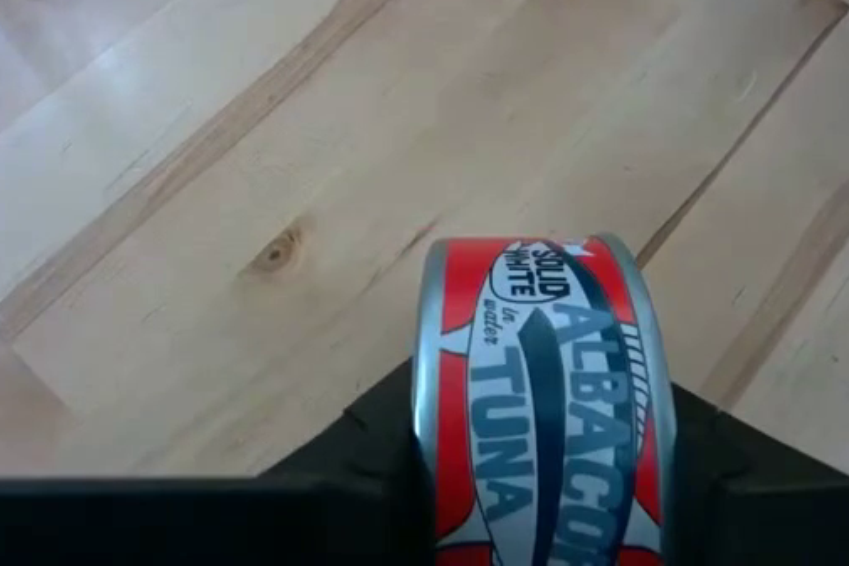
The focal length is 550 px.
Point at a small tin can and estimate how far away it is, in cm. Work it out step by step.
Pixel: (547, 412)
Opposite edges: (414, 402), (671, 399)
Size in pixels = √((671 − 414)² + (402 − 399)²) = 257 px
Actual size ≈ 3.5 cm
Distance from the camera = focal length × actual size / size in pixels = 550 × 3.5 / 257 = 7.5 cm
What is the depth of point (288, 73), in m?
0.174
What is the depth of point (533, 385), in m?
0.072
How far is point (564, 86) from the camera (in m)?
0.178
